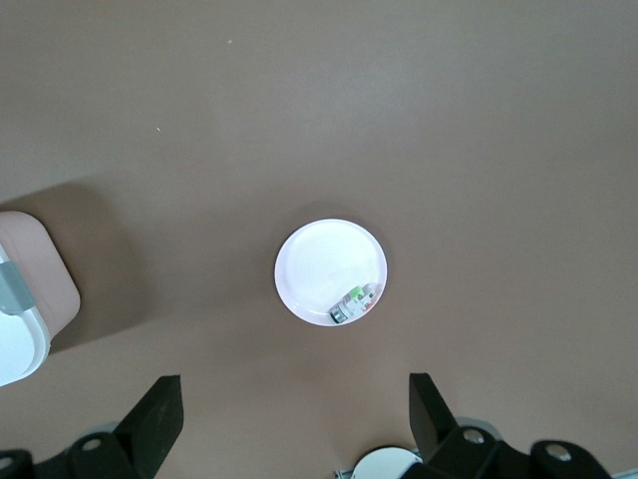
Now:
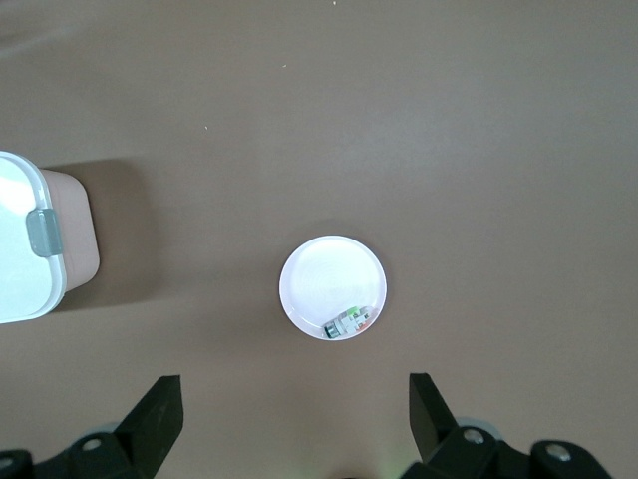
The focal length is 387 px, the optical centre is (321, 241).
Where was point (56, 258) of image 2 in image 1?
[30, 312]
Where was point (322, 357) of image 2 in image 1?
[333, 342]
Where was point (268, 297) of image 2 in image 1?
[266, 295]
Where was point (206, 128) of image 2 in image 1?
[159, 129]
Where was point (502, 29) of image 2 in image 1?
out of view
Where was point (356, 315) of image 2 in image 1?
[360, 296]
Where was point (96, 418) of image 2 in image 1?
hidden
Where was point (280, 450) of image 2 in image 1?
[310, 436]
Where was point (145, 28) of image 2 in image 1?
[56, 24]
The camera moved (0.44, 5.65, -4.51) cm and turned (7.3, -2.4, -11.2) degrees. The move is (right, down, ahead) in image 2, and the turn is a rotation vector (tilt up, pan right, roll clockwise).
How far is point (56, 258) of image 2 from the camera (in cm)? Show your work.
Match in image 1: (30, 312)
Lens distortion: small
With the camera's turn undone = (30, 312) rotated by (-7.3, 2.4, 11.2) degrees = (36, 304)
Disparity in y = 304 - 258 = 46 px
Pixels from centre = 304 - 241 = 63 px
Depth = (focal length × move down - pixels from centre × move ahead) / disparity = (387 × 5.65 - 63 × (-4.51)) / 46 = (2186.55 - (-284.13)) / 46 = 2470.68 / 46 = 53.7 cm
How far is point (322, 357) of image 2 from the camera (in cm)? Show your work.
Match in image 1: (333, 342)
Lens distortion: small
With the camera's turn undone = (333, 342) rotated by (-7.3, 2.4, 11.2) degrees = (324, 399)
Disparity in y = 399 - 357 = 42 px
Pixels from centre = 399 - 241 = 158 px
Depth = (focal length × move down - pixels from centre × move ahead) / disparity = (387 × 5.65 - 158 × (-4.51)) / 42 = (2186.55 - (-712.58)) / 42 = 2899.13 / 42 = 69.0 cm
